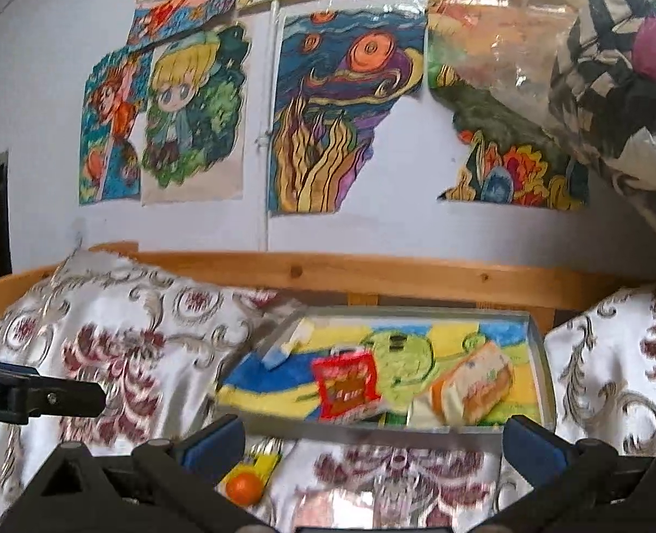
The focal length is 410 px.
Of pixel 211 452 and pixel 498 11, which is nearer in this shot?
pixel 211 452

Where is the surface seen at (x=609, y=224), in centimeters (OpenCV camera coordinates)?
(43.5, -8.1, 52.0)

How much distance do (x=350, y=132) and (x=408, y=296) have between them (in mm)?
286

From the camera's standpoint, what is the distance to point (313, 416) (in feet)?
1.40

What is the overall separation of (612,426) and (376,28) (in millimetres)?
664

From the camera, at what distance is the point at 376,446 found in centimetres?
35.8

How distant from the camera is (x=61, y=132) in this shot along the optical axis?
88.9cm

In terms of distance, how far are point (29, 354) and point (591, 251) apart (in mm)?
826

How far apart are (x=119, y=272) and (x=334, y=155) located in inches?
15.17

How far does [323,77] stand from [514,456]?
666 mm

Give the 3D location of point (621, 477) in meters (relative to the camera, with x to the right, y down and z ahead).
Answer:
(0.063, 0.044, 0.061)

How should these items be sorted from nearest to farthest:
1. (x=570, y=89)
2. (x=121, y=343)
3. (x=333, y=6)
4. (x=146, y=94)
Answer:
(x=570, y=89) → (x=121, y=343) → (x=333, y=6) → (x=146, y=94)

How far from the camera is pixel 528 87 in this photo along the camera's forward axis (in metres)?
0.39

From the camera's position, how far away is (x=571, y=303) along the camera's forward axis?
496 mm

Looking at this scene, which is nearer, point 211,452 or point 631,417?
point 211,452

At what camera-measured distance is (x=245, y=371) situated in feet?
1.57

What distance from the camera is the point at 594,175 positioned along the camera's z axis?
0.52m

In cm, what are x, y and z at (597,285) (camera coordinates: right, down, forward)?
(38.0, 1.6, 48.1)

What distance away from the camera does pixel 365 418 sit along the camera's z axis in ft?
1.25

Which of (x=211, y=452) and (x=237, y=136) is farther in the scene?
(x=237, y=136)

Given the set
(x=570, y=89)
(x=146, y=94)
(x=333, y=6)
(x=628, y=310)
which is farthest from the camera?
(x=146, y=94)

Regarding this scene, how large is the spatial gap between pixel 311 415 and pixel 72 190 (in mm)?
878

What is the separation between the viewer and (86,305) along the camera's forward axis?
18.98 inches
